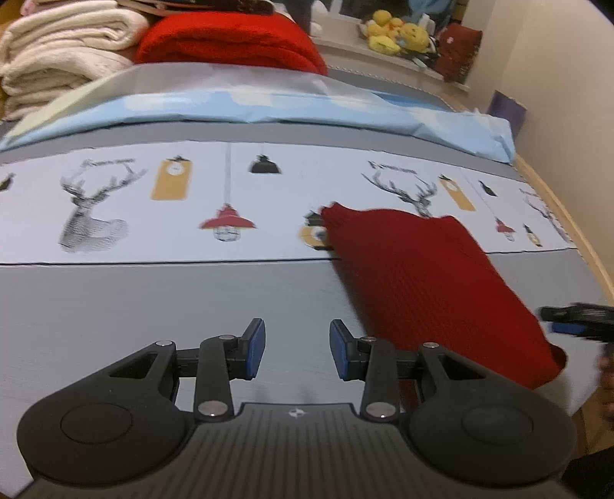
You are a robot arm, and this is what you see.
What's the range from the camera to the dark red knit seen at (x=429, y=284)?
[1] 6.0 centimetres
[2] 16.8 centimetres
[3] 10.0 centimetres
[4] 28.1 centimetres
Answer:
[4] 28.1 centimetres
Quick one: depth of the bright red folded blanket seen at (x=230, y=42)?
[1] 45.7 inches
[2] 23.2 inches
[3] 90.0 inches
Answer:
[2] 23.2 inches
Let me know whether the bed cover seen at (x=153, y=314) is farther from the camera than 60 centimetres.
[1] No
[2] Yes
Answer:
[1] No
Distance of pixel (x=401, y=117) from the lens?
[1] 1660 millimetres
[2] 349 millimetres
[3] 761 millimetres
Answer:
[3] 761 millimetres
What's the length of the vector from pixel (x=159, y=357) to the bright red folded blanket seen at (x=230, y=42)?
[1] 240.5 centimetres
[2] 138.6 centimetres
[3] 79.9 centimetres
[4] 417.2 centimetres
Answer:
[3] 79.9 centimetres
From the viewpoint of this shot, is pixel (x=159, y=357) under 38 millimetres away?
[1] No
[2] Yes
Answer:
[1] No
